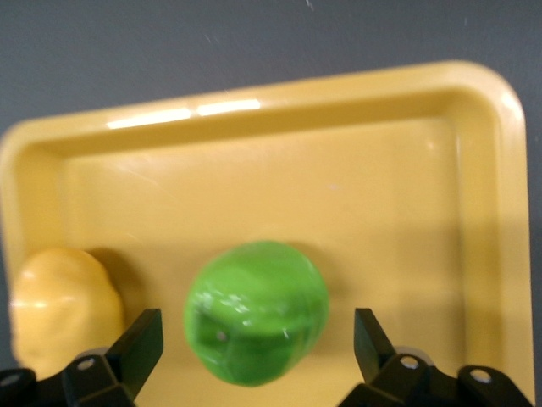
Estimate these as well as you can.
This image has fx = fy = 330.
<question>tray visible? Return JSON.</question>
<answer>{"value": true}</answer>
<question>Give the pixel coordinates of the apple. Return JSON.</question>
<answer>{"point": [257, 311]}</answer>
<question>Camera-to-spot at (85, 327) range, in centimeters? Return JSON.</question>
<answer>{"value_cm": 19.5}</answer>
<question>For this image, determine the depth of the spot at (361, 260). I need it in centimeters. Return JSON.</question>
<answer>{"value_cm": 21.0}</answer>
